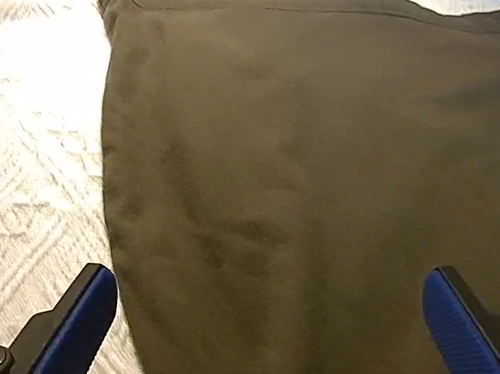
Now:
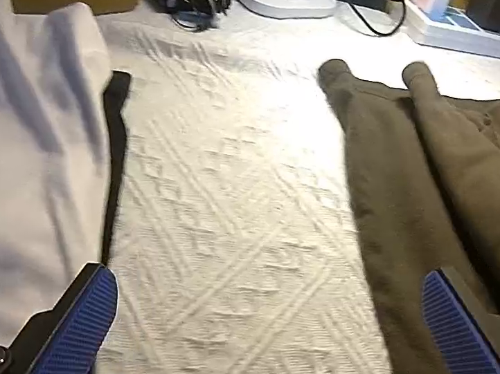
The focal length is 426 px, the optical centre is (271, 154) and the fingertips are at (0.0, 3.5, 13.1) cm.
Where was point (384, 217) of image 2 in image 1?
[129, 151]
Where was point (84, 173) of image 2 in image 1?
out of view
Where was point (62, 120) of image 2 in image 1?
out of view
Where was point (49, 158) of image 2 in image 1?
out of view
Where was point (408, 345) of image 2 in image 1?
[147, 316]
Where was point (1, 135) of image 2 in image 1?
out of view
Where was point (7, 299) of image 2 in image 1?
out of view
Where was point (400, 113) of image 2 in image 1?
[179, 24]
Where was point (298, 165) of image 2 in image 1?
[47, 109]
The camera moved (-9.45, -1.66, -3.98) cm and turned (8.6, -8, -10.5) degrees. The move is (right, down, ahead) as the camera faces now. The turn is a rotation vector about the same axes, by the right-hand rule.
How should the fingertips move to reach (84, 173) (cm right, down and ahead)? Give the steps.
In image 1: out of view, so can't triangulate
Depth by eye ≈ 18.2 cm
Right of the camera ≈ -8.6 cm
Down from the camera ≈ 0.8 cm
From the fingertips = (right, down, depth) - fingertips = (-8.6, 0.8, 18.2) - (0.0, 3.5, 13.1) = (-8.6, -2.7, 5.1) cm
Between the fingers? no
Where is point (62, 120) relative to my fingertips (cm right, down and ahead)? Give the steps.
In image 1: out of view, so can't triangulate
Depth by eye ≈ 19.3 cm
Right of the camera ≈ -10.4 cm
Down from the camera ≈ -1.7 cm
From the fingertips = (right, down, depth) - fingertips = (-10.4, -1.7, 19.3) - (0.0, 3.5, 13.1) = (-10.4, -5.2, 6.2) cm
Between the fingers? no
